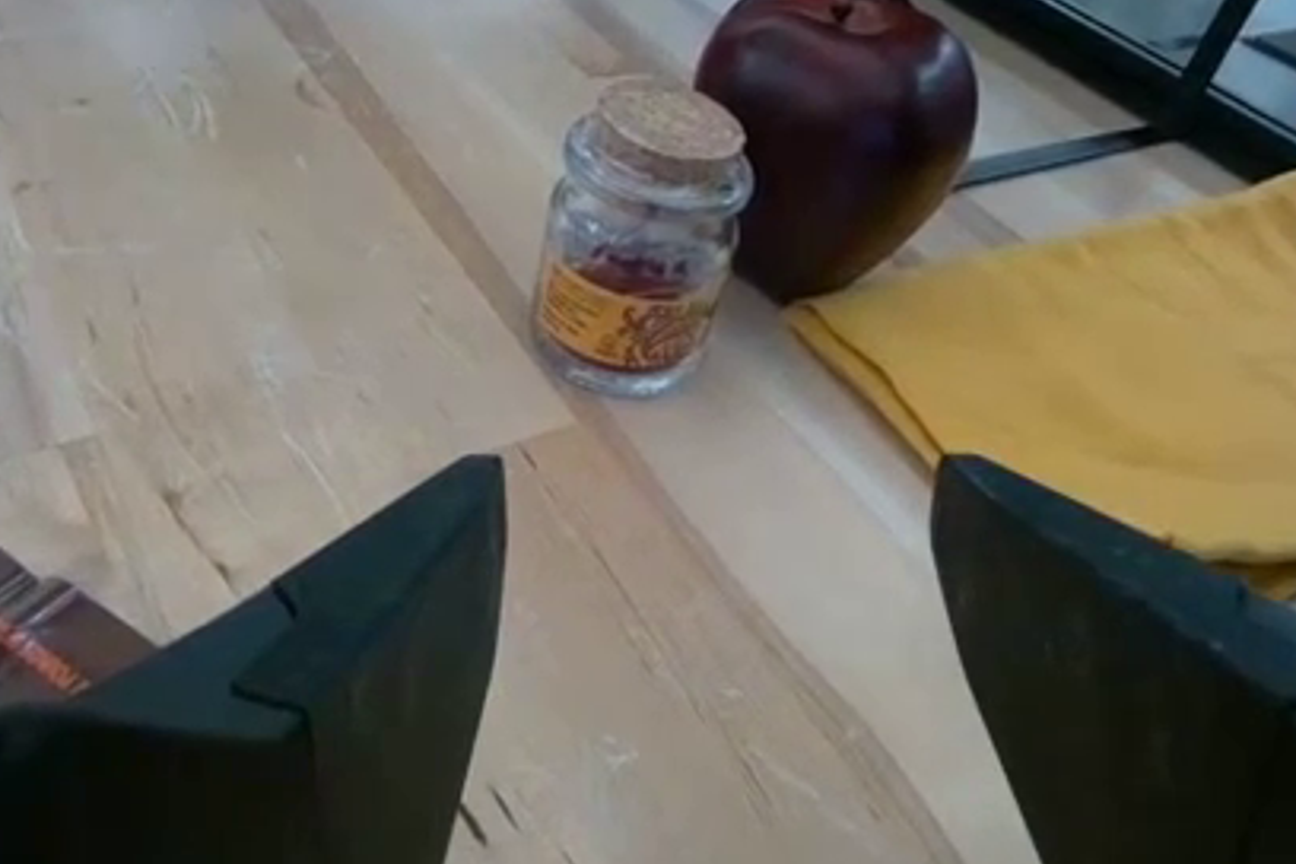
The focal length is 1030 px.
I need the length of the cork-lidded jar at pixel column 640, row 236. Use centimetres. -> Approx. 6.7 centimetres.
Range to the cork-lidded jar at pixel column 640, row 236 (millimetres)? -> Approx. 205 millimetres.
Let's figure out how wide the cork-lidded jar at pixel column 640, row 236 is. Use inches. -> Approx. 1.6 inches.
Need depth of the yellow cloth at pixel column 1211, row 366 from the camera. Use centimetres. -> Approx. 27.6 centimetres.
